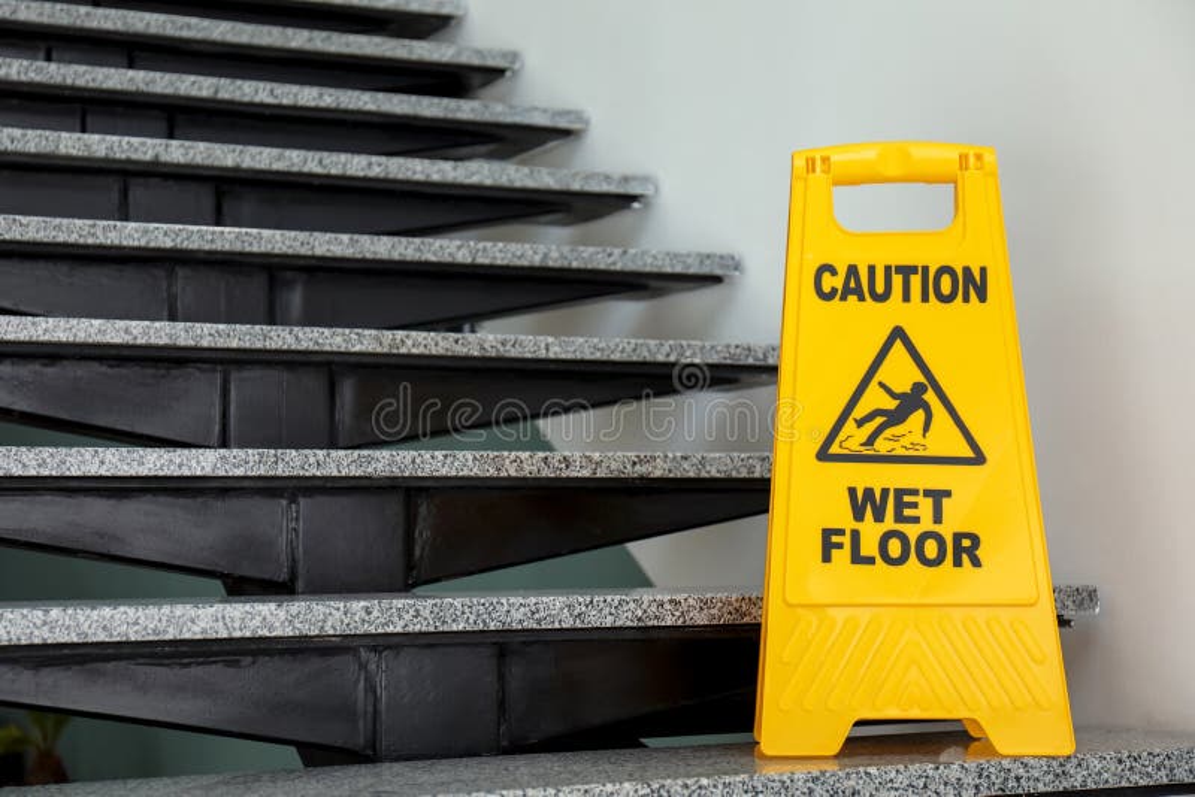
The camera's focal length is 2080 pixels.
Q: Ignore everything else; how wide is the yellow caution sign near (904, 473) (m)? Reply in plain English.
A: It measures about 0.26 m.
Q: Roughly how long would you say the yellow caution sign near (904, 473) is (m)? Reply in plain English.
A: I make the yellow caution sign near (904, 473) about 0.57 m.
